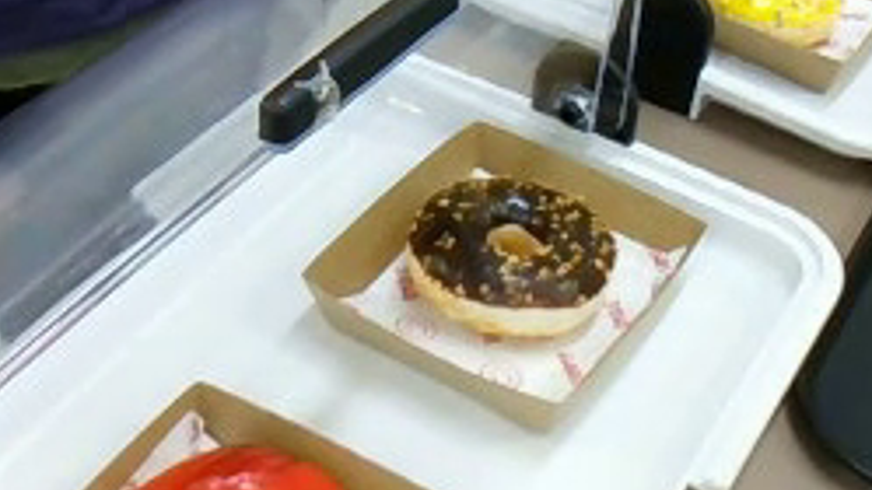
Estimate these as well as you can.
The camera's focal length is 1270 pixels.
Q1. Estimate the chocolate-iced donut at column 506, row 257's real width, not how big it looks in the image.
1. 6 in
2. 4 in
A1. 2.

